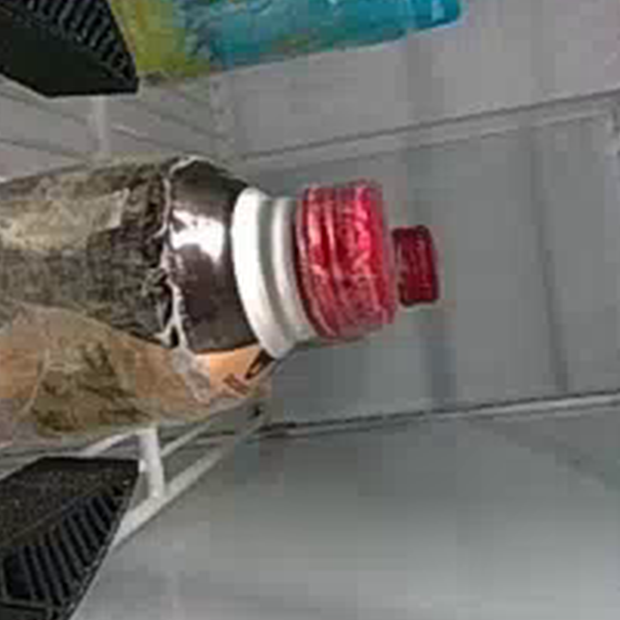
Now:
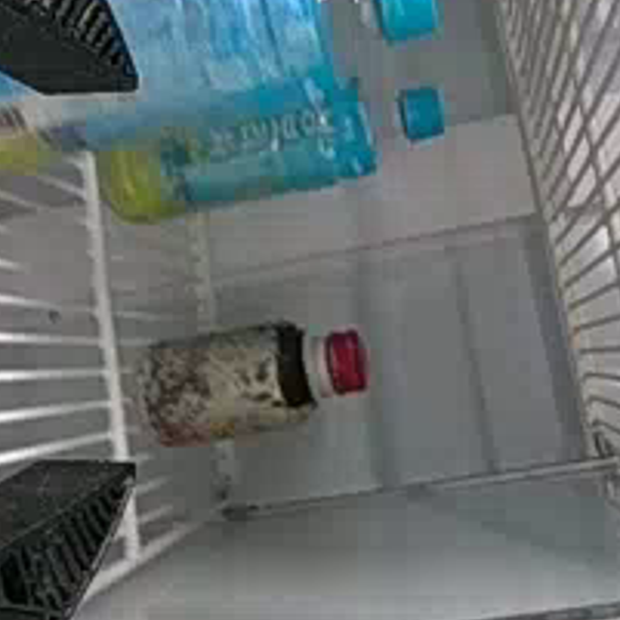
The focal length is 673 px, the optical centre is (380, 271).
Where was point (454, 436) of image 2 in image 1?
[523, 350]
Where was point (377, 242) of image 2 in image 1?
[440, 119]
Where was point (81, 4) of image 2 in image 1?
on the gripper
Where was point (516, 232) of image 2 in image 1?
[610, 110]
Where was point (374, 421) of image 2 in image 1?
[431, 333]
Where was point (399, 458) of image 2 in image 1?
[457, 372]
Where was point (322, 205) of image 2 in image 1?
[373, 72]
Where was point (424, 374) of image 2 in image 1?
[489, 278]
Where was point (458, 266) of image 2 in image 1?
[535, 151]
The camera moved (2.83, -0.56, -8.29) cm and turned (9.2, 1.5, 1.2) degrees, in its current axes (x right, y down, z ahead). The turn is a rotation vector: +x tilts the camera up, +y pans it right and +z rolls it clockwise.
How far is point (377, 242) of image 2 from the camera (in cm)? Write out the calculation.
Same point in image 1: (440, 119)
Lens distortion: small
Without the rotation = (440, 119) rotated by (-9.2, -1.5, -1.2) degrees = (419, 229)
Parallax in x = 419 − 377 = 42 px
Pixels from centre = 419 − 380 = 39 px
Depth = (focal length × move right − pixels from centre × move ahead) / parallax = (673 × 2.83 − 39 × (-8.29)) / 42 = (1904.59 − (-323.31)) / 42 = 2227.9 / 42 = 53.0 cm
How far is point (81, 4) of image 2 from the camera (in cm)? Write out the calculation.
Same point in image 1: it moves with the camera, so can't triangulate
Depth by eye ≈ 14.4 cm
